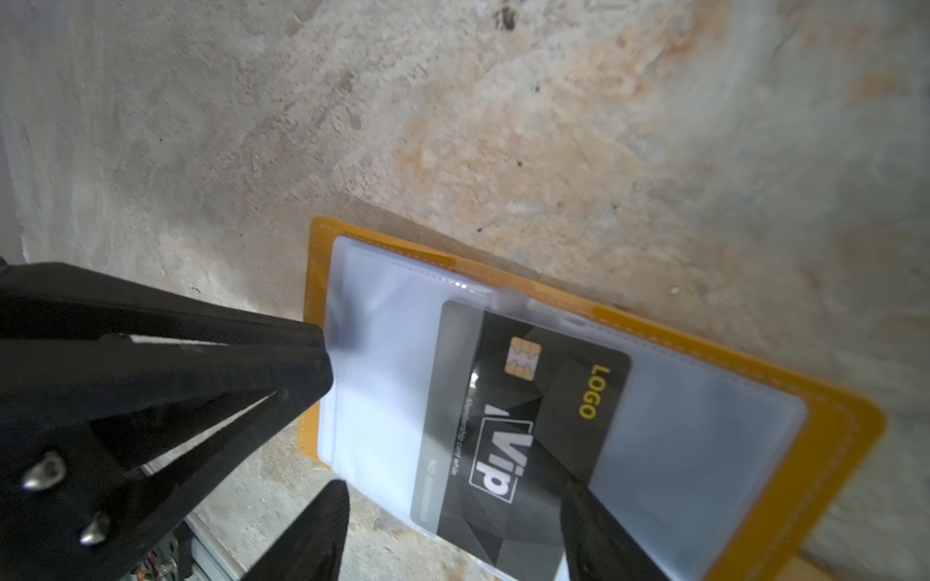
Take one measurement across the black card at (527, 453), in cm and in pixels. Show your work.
Actual size ≈ 5.7 cm
Edge pixels: (425, 421), (592, 473)
Size in pixels = sqrt((592 - 425)^2 + (473 - 421)^2) = 175 px
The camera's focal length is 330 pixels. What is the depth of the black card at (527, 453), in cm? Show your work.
Depth = focal length * actual size / size in pixels = 330 * 5.7 / 175 = 10.7 cm
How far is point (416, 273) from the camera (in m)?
0.116
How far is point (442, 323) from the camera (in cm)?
11.2
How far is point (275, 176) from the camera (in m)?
0.151
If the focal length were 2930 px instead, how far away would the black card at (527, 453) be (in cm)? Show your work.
Depth = focal length * actual size / size in pixels = 2930 * 5.7 / 175 = 95.4 cm
